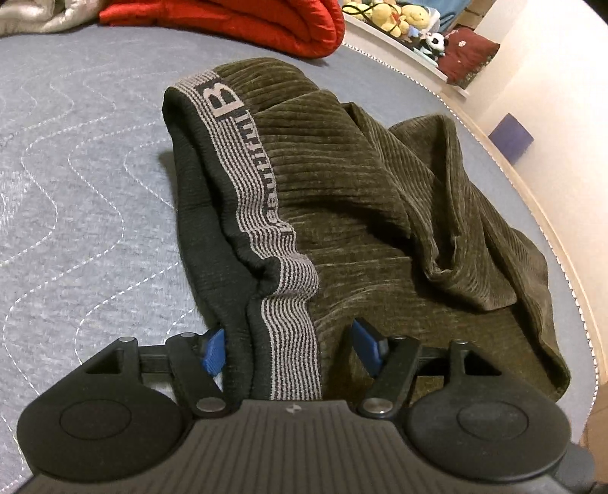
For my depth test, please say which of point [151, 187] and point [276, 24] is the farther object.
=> Point [276, 24].
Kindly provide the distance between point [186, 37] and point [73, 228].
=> Around 0.512 metres.
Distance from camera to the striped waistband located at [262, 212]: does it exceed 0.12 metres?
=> Yep.
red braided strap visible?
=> Nope.
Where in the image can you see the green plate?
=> I don't see a green plate.
